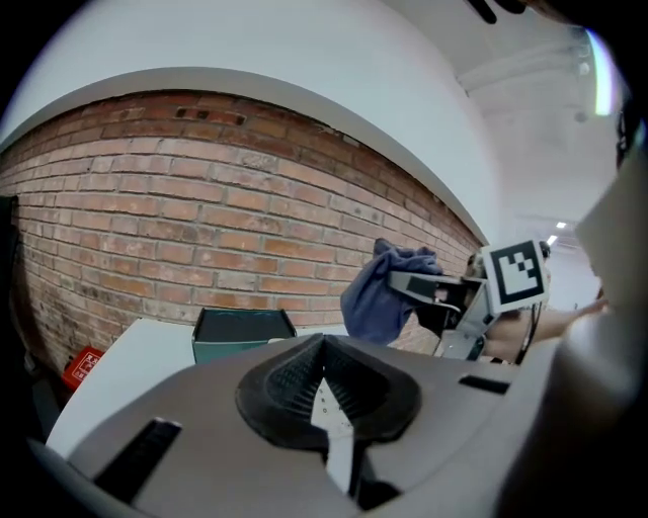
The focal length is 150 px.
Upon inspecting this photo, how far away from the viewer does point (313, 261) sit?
49.9 centimetres

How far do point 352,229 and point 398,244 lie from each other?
0.267 m

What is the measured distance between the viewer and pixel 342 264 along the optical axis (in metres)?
0.548

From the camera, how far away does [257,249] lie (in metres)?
0.420

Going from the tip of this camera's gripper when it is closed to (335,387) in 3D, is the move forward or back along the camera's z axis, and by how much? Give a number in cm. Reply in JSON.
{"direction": "back", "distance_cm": 2.2}

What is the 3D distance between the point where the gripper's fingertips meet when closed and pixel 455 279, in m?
0.153

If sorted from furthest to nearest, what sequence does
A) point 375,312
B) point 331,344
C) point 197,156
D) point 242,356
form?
point 197,156 → point 375,312 → point 331,344 → point 242,356

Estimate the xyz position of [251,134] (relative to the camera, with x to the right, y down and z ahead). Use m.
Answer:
(-0.211, -0.365, 0.347)

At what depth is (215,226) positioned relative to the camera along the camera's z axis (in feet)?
1.186

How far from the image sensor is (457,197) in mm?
605

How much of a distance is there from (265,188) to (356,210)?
31.7cm

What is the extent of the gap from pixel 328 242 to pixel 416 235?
50.3 centimetres

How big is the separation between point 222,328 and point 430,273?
44.1 centimetres

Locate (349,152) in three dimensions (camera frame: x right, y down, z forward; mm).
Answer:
(92, -384, 479)

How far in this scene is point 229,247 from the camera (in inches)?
15.24

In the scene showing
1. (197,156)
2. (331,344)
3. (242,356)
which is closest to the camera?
(242,356)

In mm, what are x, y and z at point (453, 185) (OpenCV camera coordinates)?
(627, -359, 572)

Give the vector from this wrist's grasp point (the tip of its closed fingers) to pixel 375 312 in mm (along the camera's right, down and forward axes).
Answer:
(66, 24, 99)

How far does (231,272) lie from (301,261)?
0.212 meters

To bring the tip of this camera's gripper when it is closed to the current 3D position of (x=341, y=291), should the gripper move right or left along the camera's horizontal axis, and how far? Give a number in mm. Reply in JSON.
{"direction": "right", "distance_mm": 58}

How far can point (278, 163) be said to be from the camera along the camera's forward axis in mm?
399

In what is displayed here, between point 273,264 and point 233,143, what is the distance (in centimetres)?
37.9

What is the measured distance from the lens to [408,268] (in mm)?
183

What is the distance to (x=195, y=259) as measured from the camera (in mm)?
352

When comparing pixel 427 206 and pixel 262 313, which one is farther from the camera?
pixel 427 206

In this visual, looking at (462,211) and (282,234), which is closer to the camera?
(282,234)

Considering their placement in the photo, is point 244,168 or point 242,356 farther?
point 244,168
